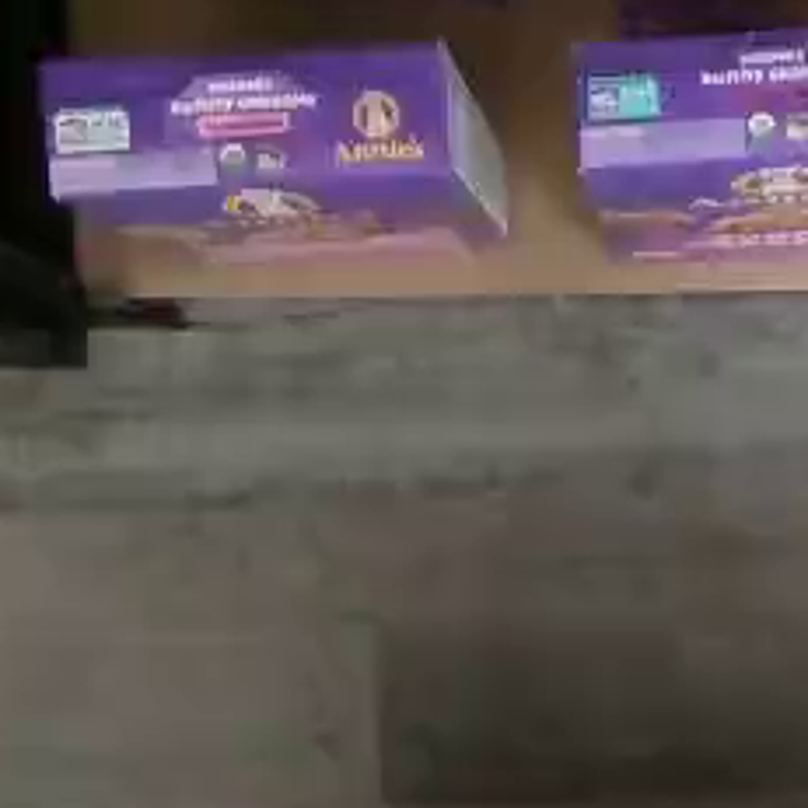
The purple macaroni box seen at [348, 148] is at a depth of 72.4 cm.
